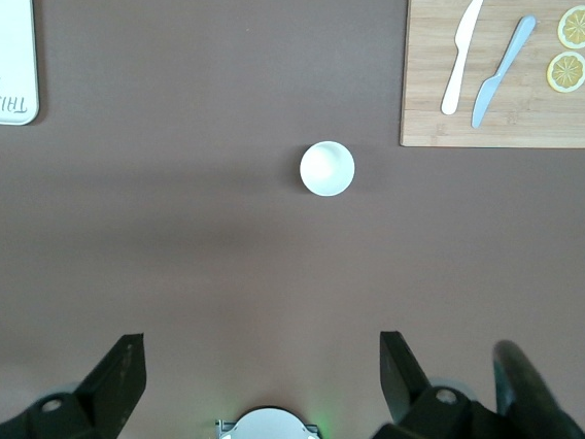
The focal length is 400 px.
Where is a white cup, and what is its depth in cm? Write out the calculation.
Position in the image: (325, 165)
Edge pixels: (327, 141), (327, 196)
Size in the image = 196 - 141 = 55 px
True size ~ 8.2 cm
Distance = focal length * true size / size in the image = 400 * 8.2 / 55 = 59.6 cm
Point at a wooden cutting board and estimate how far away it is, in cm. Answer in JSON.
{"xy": [527, 114], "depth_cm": 61.2}
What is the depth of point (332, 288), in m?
0.682
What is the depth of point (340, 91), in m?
0.617
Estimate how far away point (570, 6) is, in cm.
58.2
